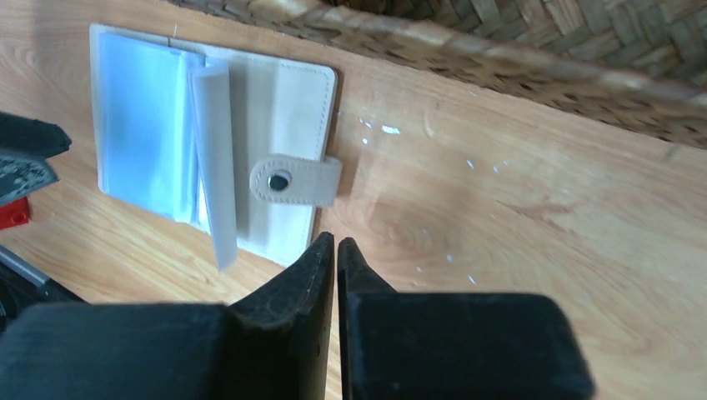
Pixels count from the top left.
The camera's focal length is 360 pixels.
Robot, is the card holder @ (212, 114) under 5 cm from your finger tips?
No.
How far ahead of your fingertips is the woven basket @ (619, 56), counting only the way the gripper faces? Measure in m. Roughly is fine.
0.04 m.
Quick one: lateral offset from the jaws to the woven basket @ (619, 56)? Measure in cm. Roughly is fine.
Right by 10 cm.
